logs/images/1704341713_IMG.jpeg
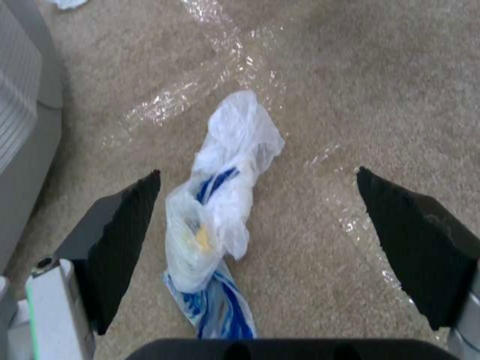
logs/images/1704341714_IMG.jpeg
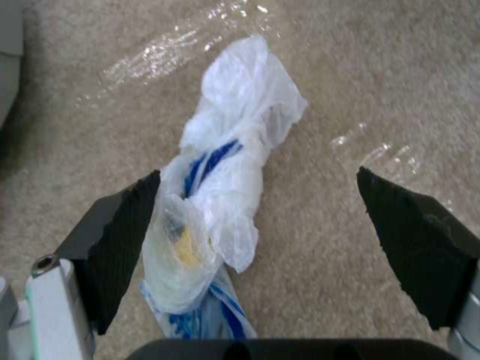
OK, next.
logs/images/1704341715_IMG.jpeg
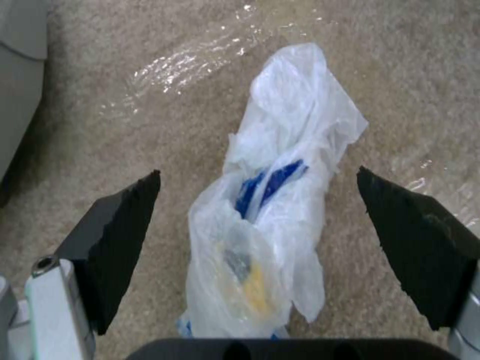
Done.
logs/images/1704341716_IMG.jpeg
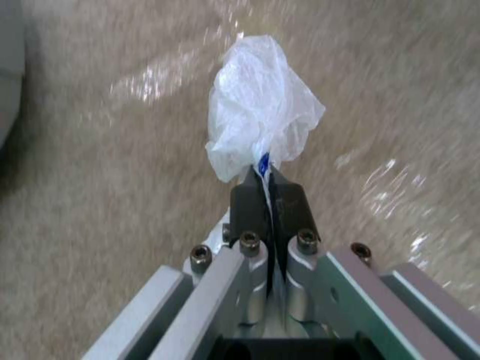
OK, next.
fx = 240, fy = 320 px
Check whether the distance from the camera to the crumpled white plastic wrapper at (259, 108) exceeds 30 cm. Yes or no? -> no
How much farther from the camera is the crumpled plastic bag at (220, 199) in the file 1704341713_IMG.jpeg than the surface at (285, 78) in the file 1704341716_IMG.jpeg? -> 3.3 cm
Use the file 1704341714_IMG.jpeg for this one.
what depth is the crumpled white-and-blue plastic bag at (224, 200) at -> ~12.4 cm
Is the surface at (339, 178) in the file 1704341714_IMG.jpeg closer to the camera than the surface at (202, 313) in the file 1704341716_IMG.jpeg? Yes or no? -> no
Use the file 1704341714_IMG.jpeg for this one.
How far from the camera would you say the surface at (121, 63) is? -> ~23.3 cm
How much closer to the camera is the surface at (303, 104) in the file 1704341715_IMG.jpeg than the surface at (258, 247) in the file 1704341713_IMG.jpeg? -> 7.3 cm
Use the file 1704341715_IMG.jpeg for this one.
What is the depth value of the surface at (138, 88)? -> ~21.0 cm
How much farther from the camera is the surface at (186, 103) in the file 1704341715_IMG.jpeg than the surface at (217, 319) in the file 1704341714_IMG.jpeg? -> 6.4 cm
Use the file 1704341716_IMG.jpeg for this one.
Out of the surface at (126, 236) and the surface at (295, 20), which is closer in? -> the surface at (126, 236)
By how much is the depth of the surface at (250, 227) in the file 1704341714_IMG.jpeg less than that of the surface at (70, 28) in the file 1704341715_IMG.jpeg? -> 12.7 cm
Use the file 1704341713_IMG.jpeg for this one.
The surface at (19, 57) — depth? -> ~21.8 cm
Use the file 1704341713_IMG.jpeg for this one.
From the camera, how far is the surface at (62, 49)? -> ~36.2 cm
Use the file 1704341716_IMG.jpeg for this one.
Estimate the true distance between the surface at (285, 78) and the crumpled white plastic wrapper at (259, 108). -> ~2.2 cm
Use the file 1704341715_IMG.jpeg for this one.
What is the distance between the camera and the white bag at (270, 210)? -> ~10.9 cm
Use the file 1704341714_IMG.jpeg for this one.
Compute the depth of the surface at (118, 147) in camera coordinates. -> ~19.8 cm
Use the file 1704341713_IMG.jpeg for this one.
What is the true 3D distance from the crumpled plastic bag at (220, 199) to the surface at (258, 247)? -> ~5.1 cm
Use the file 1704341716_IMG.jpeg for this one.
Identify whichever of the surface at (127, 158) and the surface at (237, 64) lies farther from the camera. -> the surface at (127, 158)
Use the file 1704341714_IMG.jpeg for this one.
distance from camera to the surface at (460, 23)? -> ~20.2 cm
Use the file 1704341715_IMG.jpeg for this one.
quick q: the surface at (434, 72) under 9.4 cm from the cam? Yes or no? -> no
